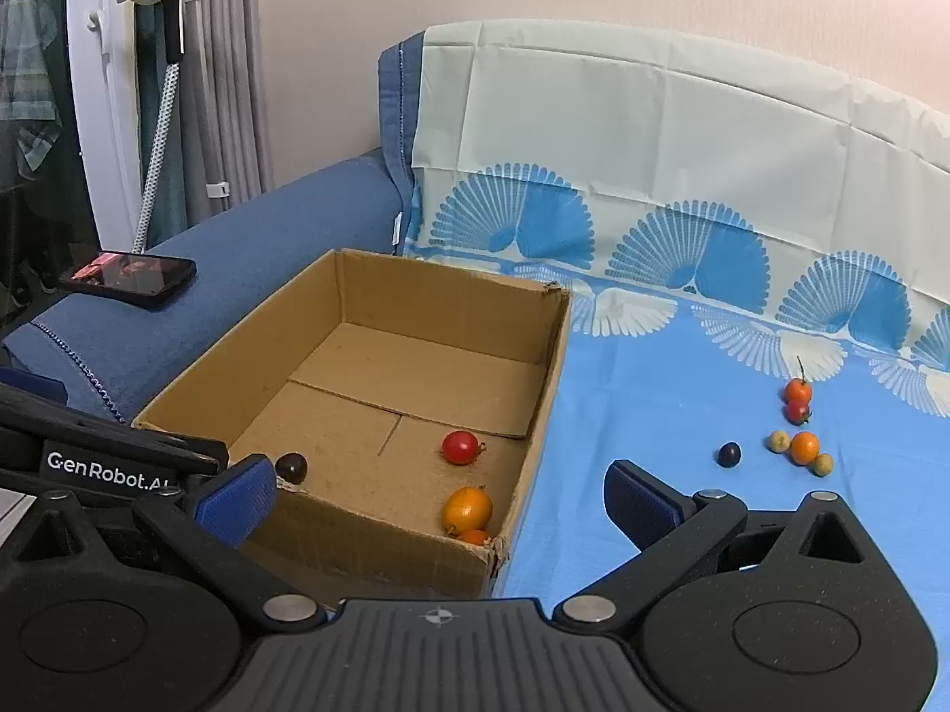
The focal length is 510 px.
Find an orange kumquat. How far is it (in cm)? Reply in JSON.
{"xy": [468, 510], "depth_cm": 36.3}
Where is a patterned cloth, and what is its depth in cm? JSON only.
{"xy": [684, 362], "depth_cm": 61.1}
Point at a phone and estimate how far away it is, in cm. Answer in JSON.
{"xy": [130, 279], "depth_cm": 42.9}
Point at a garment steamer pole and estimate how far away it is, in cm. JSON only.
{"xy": [164, 91], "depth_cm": 71.8}
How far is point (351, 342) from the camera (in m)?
0.59
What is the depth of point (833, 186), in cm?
58.2
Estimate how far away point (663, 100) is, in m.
0.65
